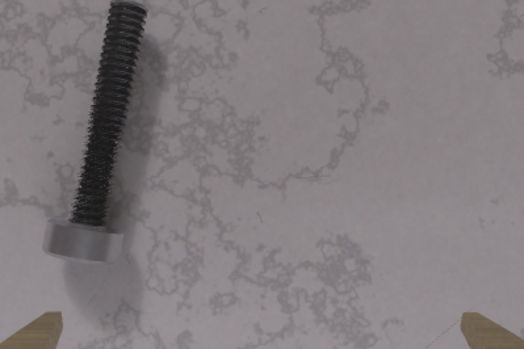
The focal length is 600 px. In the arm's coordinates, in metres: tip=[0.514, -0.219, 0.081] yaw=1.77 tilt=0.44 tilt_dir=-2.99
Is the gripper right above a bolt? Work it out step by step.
Bolt: pixel (108, 117)
Where the gripper would land: (250, 289)
Offset right in the picture ≈ -0.042 m
Offset up in the picture ≈ 0.052 m
Picture right, in the arm's axes = (cos(yaw), sin(yaw)) = (cos(1.77), sin(1.77)) = (-0.198, 0.980)
Picture up, in the arm's axes = (-sin(yaw), cos(yaw)) = (-0.980, -0.198)
Move = offset right * picture right + offset up * picture up = -0.042 * (-0.198, 0.980) + 0.052 * (-0.980, -0.198) = (-0.043, -0.051) m
New position = tip + move = (0.514, -0.219) + (-0.043, -0.051) = (0.471, -0.270) m
Distance to move = sqrt((-0.043)^2 + (-0.051)^2) = 0.067 m
Lined up (within 0.02 m)? 0.067 >= 0.02, so no
